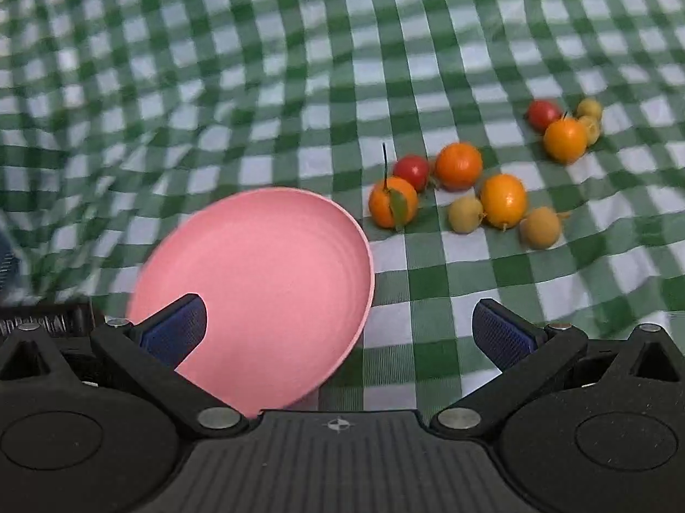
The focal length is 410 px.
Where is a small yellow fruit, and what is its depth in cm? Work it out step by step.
Location: (467, 211)
Endpoints: (459, 198), (472, 231)
Size in the image = sqrt((472 - 459)**2 + (231 - 198)**2) = 35 px
Physical size ~ 2.9 cm
Depth = focal length * physical size / size in the image = 410 * 2.9 / 35 = 34.0 cm
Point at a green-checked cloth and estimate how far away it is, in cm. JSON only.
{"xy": [212, 18], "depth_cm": 50.0}
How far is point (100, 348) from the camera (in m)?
0.075
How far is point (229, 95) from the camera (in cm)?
51.5
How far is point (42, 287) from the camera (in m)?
0.366
